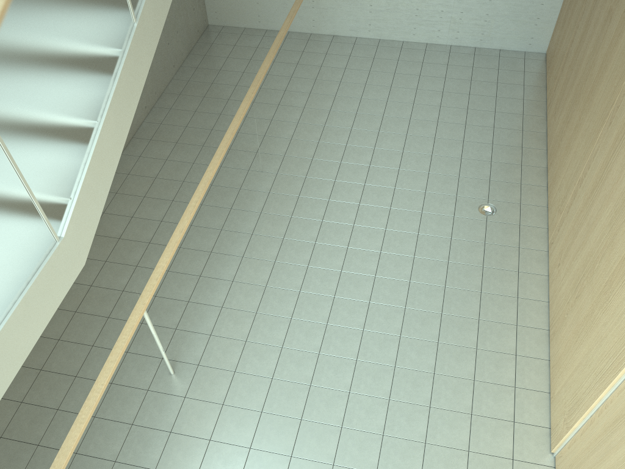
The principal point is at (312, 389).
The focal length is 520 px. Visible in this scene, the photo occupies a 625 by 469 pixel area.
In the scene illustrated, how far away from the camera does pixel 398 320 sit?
4.55 meters

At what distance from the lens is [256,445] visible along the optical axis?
13.0 feet

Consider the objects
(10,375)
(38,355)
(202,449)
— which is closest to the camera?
(10,375)

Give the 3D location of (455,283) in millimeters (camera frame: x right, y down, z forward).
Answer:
(1310, -975, 4767)

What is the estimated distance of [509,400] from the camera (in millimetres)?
4109

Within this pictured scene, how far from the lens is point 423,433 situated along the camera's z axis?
397 cm

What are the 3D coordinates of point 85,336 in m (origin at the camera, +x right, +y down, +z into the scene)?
(-2.00, -0.47, 4.55)

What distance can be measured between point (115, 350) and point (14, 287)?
0.90 meters

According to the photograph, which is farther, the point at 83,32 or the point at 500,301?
the point at 500,301

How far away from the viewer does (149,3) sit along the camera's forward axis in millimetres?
3222

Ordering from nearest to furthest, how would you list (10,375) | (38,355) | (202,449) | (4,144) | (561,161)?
1. (4,144)
2. (10,375)
3. (202,449)
4. (38,355)
5. (561,161)

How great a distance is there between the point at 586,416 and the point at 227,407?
2579 mm

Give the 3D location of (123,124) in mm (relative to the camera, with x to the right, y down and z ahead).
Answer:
(-1160, -1626, 3184)

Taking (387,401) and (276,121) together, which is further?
(276,121)

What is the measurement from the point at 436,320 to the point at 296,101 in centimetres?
370

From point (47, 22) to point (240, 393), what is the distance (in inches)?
101

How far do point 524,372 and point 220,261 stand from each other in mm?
2938

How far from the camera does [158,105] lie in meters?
6.42

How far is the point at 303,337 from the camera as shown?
4485 millimetres

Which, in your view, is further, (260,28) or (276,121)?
(260,28)

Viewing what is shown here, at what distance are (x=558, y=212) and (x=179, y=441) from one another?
13.1 ft

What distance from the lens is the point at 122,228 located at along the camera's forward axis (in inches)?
208

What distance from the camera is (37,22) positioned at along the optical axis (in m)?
2.40
